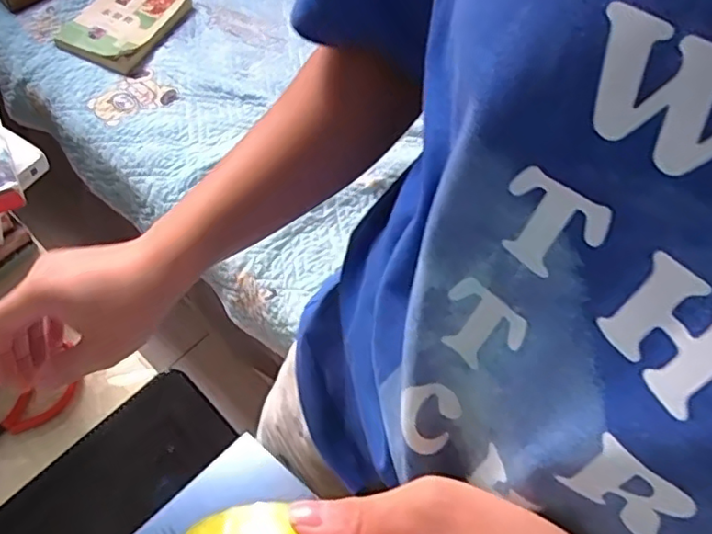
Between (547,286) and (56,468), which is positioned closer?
(547,286)

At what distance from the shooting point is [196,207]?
0.362m

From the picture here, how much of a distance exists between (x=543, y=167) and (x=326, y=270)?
0.684 metres

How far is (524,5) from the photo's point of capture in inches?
7.55

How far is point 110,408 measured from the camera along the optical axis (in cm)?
50.2

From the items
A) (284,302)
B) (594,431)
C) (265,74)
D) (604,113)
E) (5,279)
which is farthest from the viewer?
(265,74)

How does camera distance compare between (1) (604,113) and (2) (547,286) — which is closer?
(1) (604,113)

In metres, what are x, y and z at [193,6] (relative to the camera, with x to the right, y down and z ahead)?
(-0.327, -0.522, 1.091)

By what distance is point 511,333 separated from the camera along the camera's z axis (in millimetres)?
240

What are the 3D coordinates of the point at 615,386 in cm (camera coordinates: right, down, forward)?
(8.0, 3.7, 21.1)

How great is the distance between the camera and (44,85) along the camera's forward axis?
3.131 ft

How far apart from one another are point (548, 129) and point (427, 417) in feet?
0.453

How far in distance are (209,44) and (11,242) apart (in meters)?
0.656

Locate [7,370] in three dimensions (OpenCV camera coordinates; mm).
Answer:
(-219, 66, 335)

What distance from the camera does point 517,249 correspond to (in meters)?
0.224

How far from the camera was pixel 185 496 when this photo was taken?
41.5 centimetres

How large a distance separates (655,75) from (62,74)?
3.428 ft

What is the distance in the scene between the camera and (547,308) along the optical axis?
227 millimetres

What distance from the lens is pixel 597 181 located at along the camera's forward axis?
196mm

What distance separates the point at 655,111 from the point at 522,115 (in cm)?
3.6

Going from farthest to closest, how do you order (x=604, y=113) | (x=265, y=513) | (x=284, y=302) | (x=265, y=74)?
(x=265, y=74)
(x=284, y=302)
(x=265, y=513)
(x=604, y=113)

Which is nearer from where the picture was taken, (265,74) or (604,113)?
(604,113)

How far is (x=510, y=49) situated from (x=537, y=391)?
12.3 centimetres
